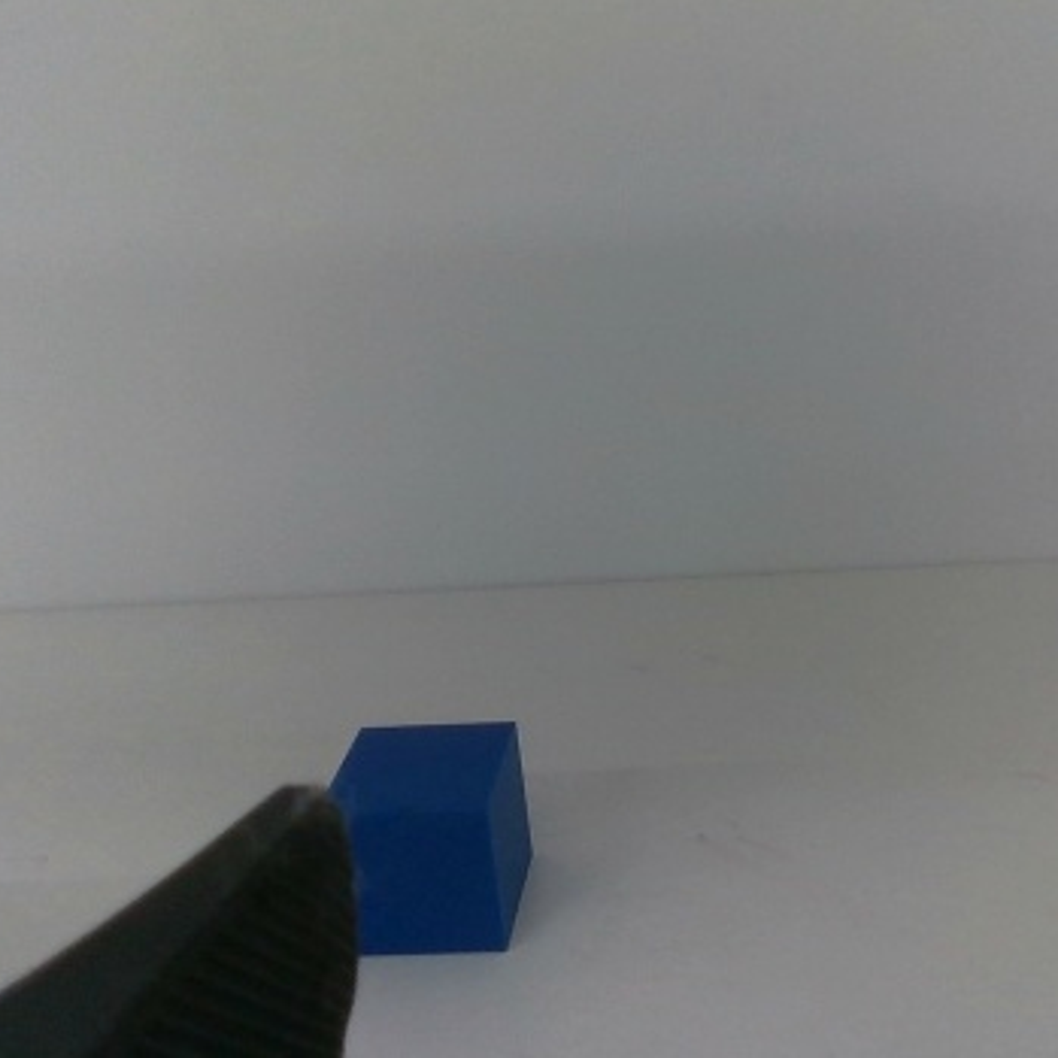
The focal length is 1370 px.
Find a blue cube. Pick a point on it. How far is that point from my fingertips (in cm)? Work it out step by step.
Where the fingertips would meet: at (743, 889), depth ~ 11.9 cm
Blue cube: at (438, 835), depth ~ 39.5 cm
Forward = object depth - fingertip depth = 39.5 - 11.9 = 27.6 cm
Right of the fingertips ~ -7.1 cm
Down from the fingertips ~ 5.9 cm
Total distance = sqrt(forward**2 + right**2 + down**2) = sqrt(27.6**2 + (-7.1)**2 + 5.9**2) = 29.1 cm
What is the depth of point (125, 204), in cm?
62.4
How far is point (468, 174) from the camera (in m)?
0.612
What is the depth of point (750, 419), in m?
0.647
